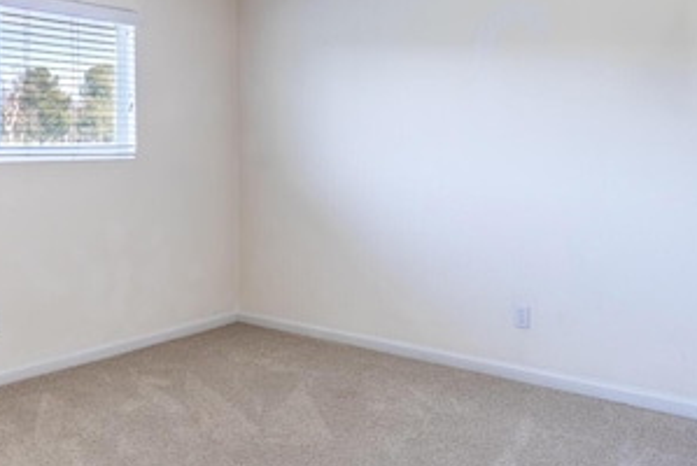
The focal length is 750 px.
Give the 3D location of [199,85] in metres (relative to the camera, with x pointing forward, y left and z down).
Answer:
(4.69, 0.96, -0.95)

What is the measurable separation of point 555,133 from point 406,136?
817 mm

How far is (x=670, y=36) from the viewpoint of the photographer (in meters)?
3.52

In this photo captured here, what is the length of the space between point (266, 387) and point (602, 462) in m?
1.52

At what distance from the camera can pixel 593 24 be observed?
3.70 metres

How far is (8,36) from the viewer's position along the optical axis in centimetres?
359

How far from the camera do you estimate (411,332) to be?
4445mm

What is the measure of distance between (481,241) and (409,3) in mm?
1364

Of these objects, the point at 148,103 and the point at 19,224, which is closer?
the point at 19,224

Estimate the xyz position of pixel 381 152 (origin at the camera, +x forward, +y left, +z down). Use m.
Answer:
(4.42, -0.17, -0.47)

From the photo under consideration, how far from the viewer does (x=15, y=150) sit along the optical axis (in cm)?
369

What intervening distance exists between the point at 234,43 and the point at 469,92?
1.70 meters

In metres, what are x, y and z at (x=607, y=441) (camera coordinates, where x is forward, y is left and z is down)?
(3.36, -1.01, 0.82)

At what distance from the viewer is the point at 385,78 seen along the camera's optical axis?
4.35 meters

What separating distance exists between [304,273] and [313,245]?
0.66 ft

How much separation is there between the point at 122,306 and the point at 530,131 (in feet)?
7.99

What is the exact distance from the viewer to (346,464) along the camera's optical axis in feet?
9.86

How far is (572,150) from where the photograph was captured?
12.6 ft

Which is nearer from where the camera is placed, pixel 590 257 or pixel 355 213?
pixel 590 257

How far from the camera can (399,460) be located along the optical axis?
3.08m
